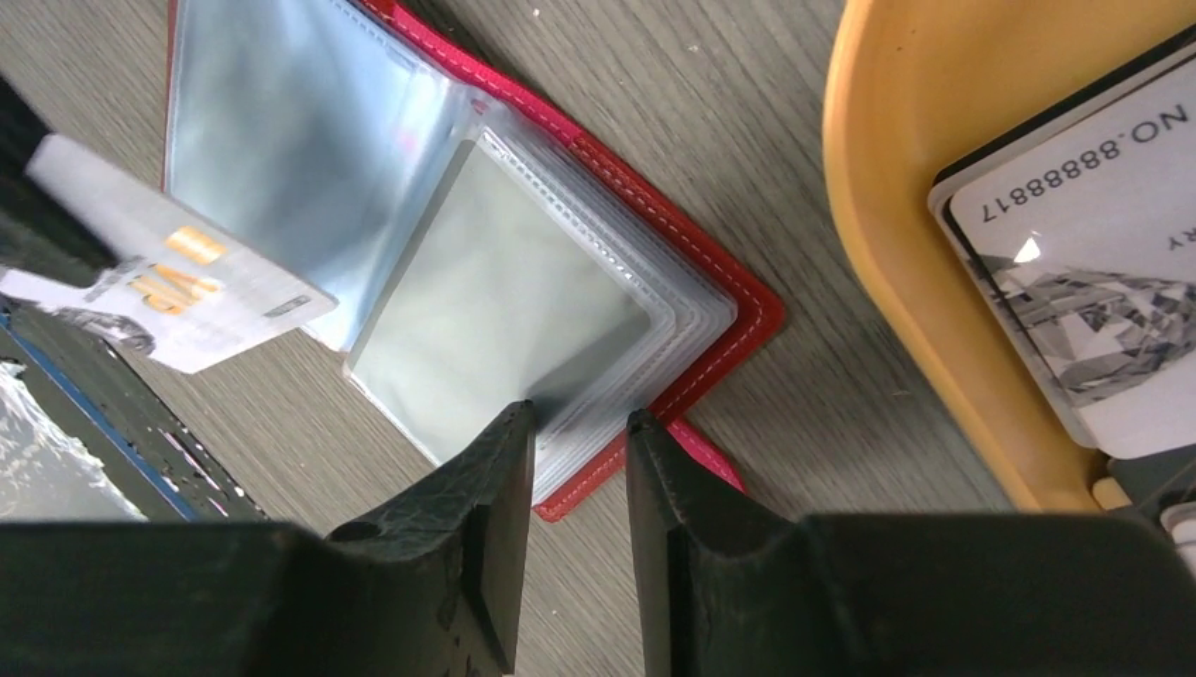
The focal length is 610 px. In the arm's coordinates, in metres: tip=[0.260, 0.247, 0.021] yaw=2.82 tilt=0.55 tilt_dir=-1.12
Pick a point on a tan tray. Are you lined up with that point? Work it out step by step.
Tan tray: at (948, 69)
Spot straight below the gripper: (578, 419)
Offset right in the image ~ 0.062 m
Offset up in the image ~ 0.080 m
Image right, in the arm's axes = (cos(yaw), sin(yaw)) = (cos(2.82), sin(2.82)) = (-0.949, 0.316)
Image up, in the arm's axes = (-sin(yaw), cos(yaw)) = (-0.316, -0.949)
Move = offset right * image right + offset up * image up = 0.062 * (-0.949, 0.316) + 0.080 * (-0.316, -0.949) = (-0.084, -0.056) m
Goal = tip + move = (0.260, 0.247) + (-0.084, -0.056) = (0.176, 0.191) m
Length of the move = sqrt((-0.084)**2 + (-0.056)**2) = 0.101 m
Lined up (within 0.02 m)? 0.101 >= 0.02, so no
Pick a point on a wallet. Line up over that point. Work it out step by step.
Wallet: at (521, 275)
Spot straight below the gripper: (578, 419)
Offset right in the image ~ -0.010 m
Offset up in the image ~ 0.038 m
Image right, in the arm's axes = (cos(yaw), sin(yaw)) = (cos(2.82), sin(2.82)) = (-0.949, 0.316)
Image up, in the arm's axes = (-sin(yaw), cos(yaw)) = (-0.316, -0.949)
Move = offset right * image right + offset up * image up = -0.010 * (-0.949, 0.316) + 0.038 * (-0.316, -0.949) = (-0.003, -0.039) m
Goal = tip + move = (0.260, 0.247) + (-0.003, -0.039) = (0.257, 0.208) m
Length of the move = sqrt((-0.003)**2 + (-0.039)**2) = 0.039 m
Lined up before moving (within 0.02 m)? 0.039 >= 0.02, so no
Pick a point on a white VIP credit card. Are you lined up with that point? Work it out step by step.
White VIP credit card: at (1074, 219)
Spot straight below the gripper: (578, 419)
Offset right in the image ~ 0.082 m
Offset up in the image ~ 0.061 m
Image right, in the arm's axes = (cos(yaw), sin(yaw)) = (cos(2.82), sin(2.82)) = (-0.949, 0.316)
Image up, in the arm's axes = (-sin(yaw), cos(yaw)) = (-0.316, -0.949)
Move = offset right * image right + offset up * image up = 0.082 * (-0.949, 0.316) + 0.061 * (-0.316, -0.949) = (-0.097, -0.032) m
Goal = tip + move = (0.260, 0.247) + (-0.097, -0.032) = (0.163, 0.215) m
Length of the move = sqrt((-0.097)**2 + (-0.032)**2) = 0.102 m
Lined up (within 0.02 m)? 0.102 >= 0.02, so no
